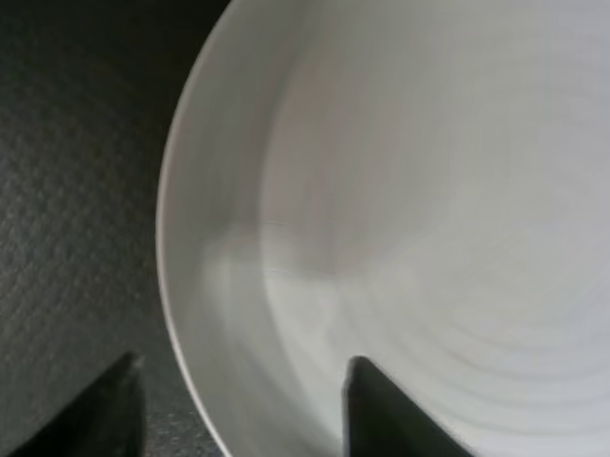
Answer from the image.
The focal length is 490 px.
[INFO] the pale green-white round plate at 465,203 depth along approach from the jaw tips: 4 cm
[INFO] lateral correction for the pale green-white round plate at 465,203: right
